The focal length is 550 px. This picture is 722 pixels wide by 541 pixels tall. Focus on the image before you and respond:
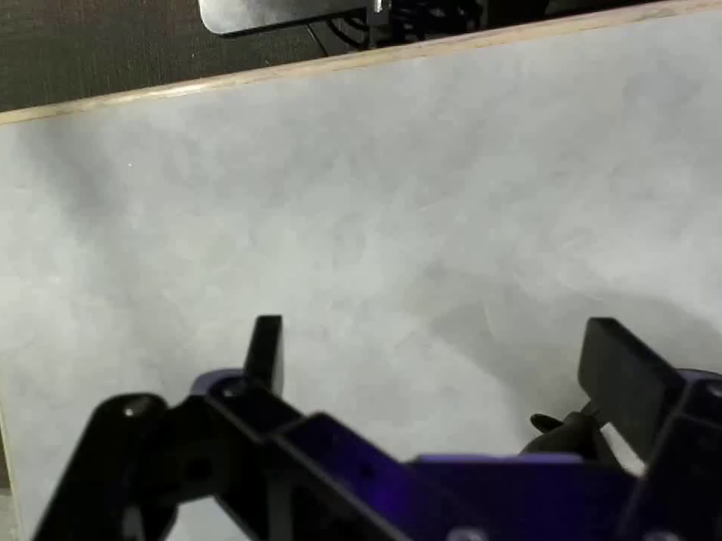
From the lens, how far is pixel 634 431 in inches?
5.38

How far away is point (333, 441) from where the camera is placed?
0.298 feet

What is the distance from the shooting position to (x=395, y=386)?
47.5cm

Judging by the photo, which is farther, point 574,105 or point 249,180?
point 249,180

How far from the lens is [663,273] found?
1.380ft

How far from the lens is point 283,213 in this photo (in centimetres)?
47.3

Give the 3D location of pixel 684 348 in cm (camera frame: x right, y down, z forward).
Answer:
(24.1, 5.8, 42.5)

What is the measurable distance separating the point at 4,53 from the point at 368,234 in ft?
4.625

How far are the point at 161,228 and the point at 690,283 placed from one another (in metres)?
0.437

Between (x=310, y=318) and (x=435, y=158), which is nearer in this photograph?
(x=435, y=158)

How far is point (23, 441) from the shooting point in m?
0.574

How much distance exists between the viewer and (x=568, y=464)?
0.097 m

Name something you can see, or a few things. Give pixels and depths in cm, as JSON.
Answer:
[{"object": "crossbar", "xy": [505, 488], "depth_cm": 9.0}]

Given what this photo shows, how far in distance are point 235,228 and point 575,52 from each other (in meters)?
0.302

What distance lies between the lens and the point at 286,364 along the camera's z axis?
1.619 feet

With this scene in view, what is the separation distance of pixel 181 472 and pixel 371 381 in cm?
37.6

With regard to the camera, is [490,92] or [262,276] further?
[262,276]

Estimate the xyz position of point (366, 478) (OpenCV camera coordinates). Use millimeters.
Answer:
(1, 31, 83)
